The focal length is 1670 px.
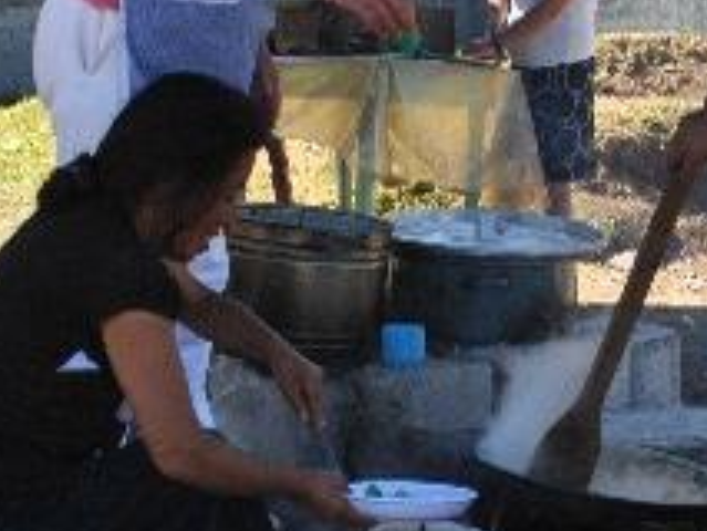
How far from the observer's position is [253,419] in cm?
413

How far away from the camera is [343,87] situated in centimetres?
616

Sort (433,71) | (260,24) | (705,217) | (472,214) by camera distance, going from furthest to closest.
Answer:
(705,217)
(433,71)
(472,214)
(260,24)

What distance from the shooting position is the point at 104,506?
10.5 ft

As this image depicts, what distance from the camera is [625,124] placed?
1029cm

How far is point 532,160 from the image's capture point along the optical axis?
6.40 metres

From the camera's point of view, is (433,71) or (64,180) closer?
(64,180)

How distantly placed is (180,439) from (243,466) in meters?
0.15

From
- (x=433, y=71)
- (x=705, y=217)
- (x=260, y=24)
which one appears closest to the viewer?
(x=260, y=24)

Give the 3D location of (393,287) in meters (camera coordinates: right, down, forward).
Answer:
(0.11, 0.06, 4.69)

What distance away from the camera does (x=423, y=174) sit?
6.21 m

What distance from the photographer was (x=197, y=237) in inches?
125

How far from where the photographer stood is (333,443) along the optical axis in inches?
169

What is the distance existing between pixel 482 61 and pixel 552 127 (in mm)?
492

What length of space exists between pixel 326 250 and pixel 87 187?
1.26 metres

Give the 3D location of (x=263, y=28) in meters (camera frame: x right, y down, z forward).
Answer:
(-0.21, -0.55, 3.91)

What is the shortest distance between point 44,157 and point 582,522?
8.25 metres

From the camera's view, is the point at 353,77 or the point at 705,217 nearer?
the point at 353,77

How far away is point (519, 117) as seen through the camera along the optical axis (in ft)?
20.7

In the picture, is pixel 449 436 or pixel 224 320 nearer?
pixel 224 320

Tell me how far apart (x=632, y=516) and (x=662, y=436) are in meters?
1.27

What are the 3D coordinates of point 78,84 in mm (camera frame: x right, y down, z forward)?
(-581, -385, 3596)

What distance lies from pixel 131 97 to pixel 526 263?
148 centimetres
